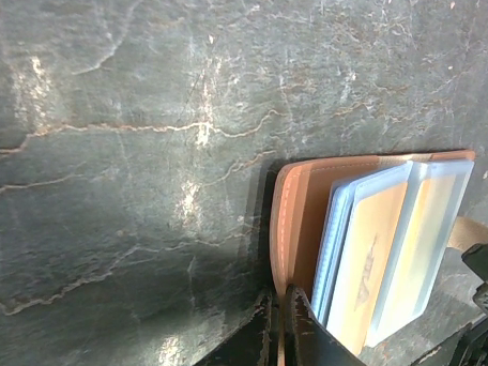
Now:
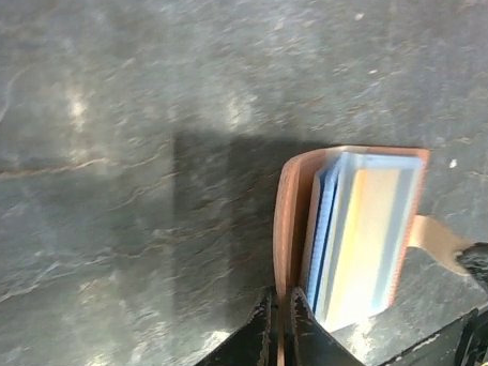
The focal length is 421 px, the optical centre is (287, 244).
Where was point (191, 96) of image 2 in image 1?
[302, 63]
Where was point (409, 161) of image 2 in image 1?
[462, 164]
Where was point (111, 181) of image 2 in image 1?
[211, 151]
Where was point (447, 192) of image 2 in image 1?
[476, 203]
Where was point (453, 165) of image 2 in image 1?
[485, 176]
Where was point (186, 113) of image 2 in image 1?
[294, 82]
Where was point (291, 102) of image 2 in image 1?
[382, 87]
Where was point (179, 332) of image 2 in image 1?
hidden
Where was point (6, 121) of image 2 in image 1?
[118, 57]
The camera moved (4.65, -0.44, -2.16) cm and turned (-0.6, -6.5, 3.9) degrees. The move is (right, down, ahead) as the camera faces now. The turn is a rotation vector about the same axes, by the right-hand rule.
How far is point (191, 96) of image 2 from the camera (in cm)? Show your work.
In image 1: (302, 63)
Lens distortion: small
With the camera's turn undone = (302, 63) rotated by (0.6, 6.5, -3.9) degrees = (338, 54)
Parallax in x = 338 − 191 = 147 px
Pixels from centre = 338 − 287 = 51 px
Depth = (focal length × move right − pixels from centre × move ahead) / parallax = (421 × 4.65 − 51 × (-2.16)) / 147 = (1957.65 − (-110.16)) / 147 = 2067.81 / 147 = 14.1 cm
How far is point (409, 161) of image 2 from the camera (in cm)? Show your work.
In image 1: (462, 164)
Lens distortion: small
With the camera's turn undone = (462, 164) rotated by (0.6, 6.5, -3.9) degrees = (515, 141)
Parallax in x = 515 − 409 = 106 px
Pixels from centre = 515 − 287 = 228 px
Depth = (focal length × move right − pixels from centre × move ahead) / parallax = (421 × 4.65 − 228 × (-2.16)) / 106 = (1957.65 − (-492.48)) / 106 = 2450.13 / 106 = 23.1 cm
